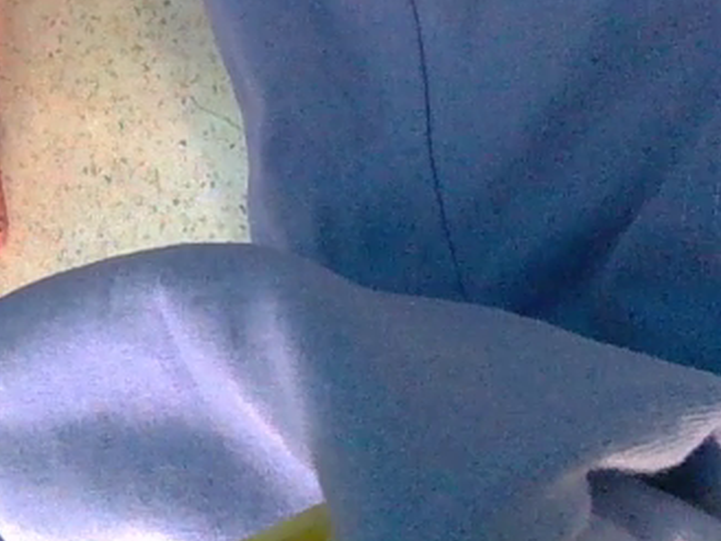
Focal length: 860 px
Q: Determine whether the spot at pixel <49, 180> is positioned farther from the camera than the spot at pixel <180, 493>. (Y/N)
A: Y
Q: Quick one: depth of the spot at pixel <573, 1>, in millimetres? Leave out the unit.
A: 204
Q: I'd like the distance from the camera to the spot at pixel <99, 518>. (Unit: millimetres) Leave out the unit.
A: 163
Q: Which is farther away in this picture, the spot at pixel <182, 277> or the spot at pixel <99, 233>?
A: spot at pixel <99, 233>
